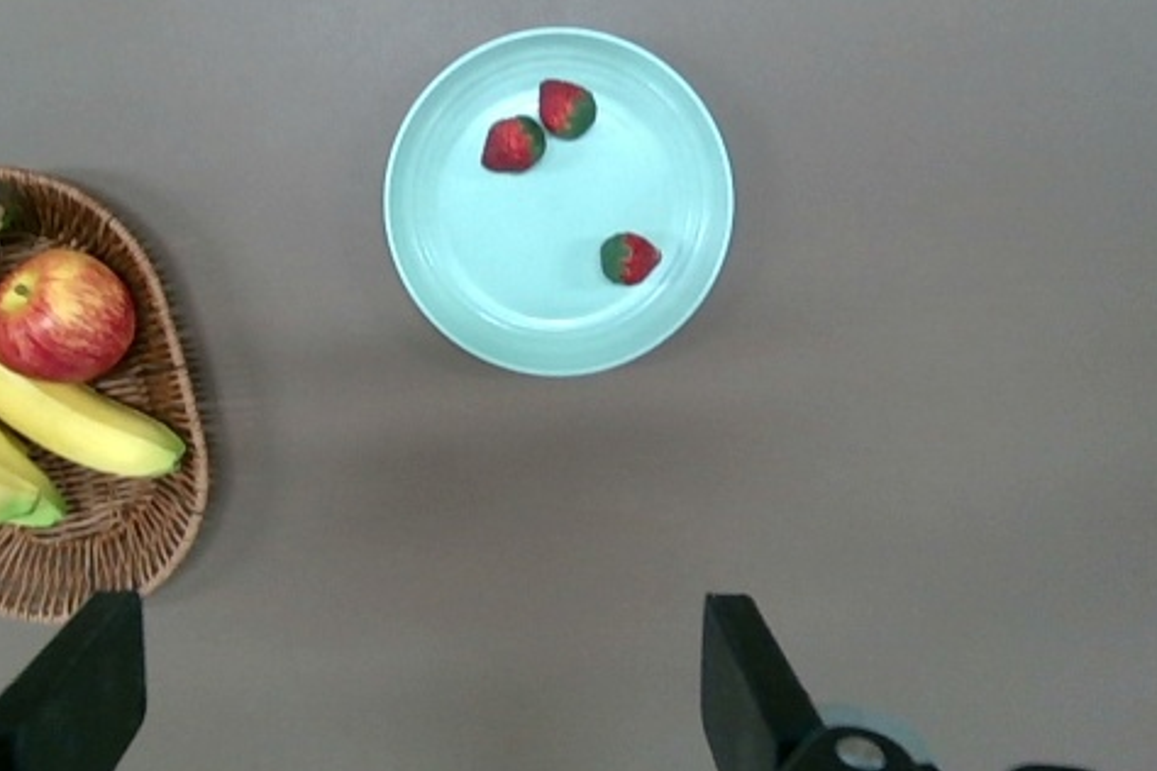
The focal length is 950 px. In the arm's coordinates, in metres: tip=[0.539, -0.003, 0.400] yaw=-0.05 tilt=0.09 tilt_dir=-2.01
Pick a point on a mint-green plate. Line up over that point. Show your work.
Mint-green plate: at (491, 247)
Where the gripper would land: (492, 245)
Offset right in the image ≈ 0.000 m
Offset up in the image ≈ -0.001 m
Image right, in the arm's axes = (cos(yaw), sin(yaw)) = (cos(-0.05), sin(-0.05)) = (0.999, -0.050)
Image up, in the arm's axes = (-sin(yaw), cos(yaw)) = (0.050, 0.999)
Move = offset right × image right + offset up × image up = 0.000 × (0.999, -0.050) + (-0.001) × (0.050, 0.999) = (0.000, -0.001) m
Target = tip + move = (0.539, -0.003) + (0.000, -0.001) = (0.539, -0.004) m
Length of the move = √(0.000² + (-0.001)²) = 0.001 m
Lined up before moving (within 0.02 m)? 0.001 < 0.02, so yes
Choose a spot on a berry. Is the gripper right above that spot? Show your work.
Berry: at (628, 257)
Where the gripper would land: (492, 245)
Offset right in the image ≈ 0.077 m
Offset up in the image ≈ -0.003 m
Image right, in the arm's axes = (cos(yaw), sin(yaw)) = (cos(-0.05), sin(-0.05)) = (0.999, -0.050)
Image up, in the arm's axes = (-sin(yaw), cos(yaw)) = (0.050, 0.999)
Move = offset right × image right + offset up × image up = 0.077 × (0.999, -0.050) + (-0.003) × (0.050, 0.999) = (0.077, -0.007) m
Target = tip + move = (0.539, -0.003) + (0.077, -0.007) = (0.616, -0.010) m
Length of the move = √(0.077² + (-0.007)²) = 0.077 m
Lined up (within 0.02 m)? 0.077 ≥ 0.02, so no
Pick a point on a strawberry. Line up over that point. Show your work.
Strawberry: at (513, 147)
Where the gripper would land: (492, 245)
Offset right in the image ≈ 0.013 m
Offset up in the image ≈ 0.058 m
Image right, in the arm's axes = (cos(yaw), sin(yaw)) = (cos(-0.05), sin(-0.05)) = (0.999, -0.050)
Image up, in the arm's axes = (-sin(yaw), cos(yaw)) = (0.050, 0.999)
Move = offset right × image right + offset up × image up = 0.013 × (0.999, -0.050) + 0.058 × (0.050, 0.999) = (0.016, 0.057) m
Target = tip + move = (0.539, -0.003) + (0.016, 0.057) = (0.555, 0.054) m
Length of the move = √(0.016² + 0.057²) = 0.059 m
Lined up before moving (within 0.02 m)? 0.059 ≥ 0.02, so no
